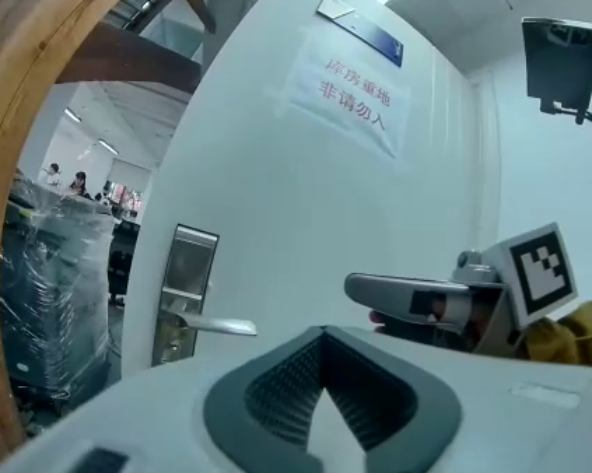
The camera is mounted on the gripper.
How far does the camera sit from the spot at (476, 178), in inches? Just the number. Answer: 22.9
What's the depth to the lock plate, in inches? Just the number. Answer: 12.7
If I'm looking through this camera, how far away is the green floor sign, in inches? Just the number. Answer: no green floor sign visible
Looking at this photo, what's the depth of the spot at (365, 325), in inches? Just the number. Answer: 17.3
